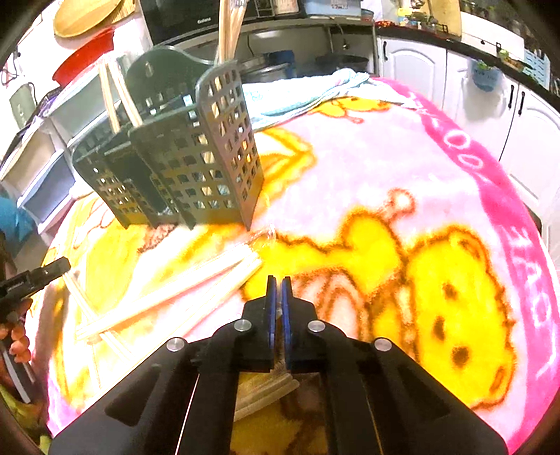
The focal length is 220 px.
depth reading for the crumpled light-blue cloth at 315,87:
13 inches
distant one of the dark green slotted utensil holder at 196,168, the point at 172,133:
the dark green slotted utensil holder at 196,168
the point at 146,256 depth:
7 inches
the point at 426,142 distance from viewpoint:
8 inches
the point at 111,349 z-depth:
5 inches
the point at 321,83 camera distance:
13 inches
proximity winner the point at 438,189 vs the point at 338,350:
the point at 338,350
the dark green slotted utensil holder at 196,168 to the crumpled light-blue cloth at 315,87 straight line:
12 inches
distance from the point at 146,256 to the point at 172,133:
5 inches
